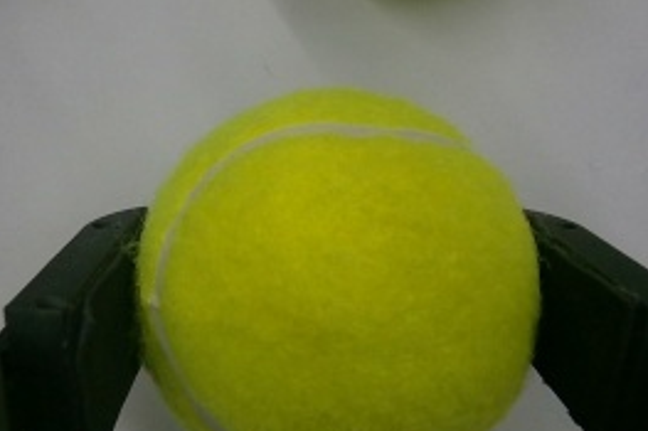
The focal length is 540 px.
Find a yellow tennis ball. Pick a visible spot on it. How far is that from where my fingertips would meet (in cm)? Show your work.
Where the fingertips would meet: pixel (324, 242), depth ≈ 11.2 cm
Yellow tennis ball: pixel (338, 257), depth ≈ 6.9 cm
Ahead = object depth − fingertip depth = 6.9 − 11.2 = -4.3 cm
Right of the fingertips ≈ -0.2 cm
Down from the fingertips ≈ -0.1 cm
Straight-line distance = √(ahead² + right² + down²) = √((-4.3)² + (-0.2)² + (-0.1)²) = 4.3 cm
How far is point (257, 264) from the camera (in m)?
0.070
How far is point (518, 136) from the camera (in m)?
0.144
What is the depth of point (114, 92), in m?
0.148
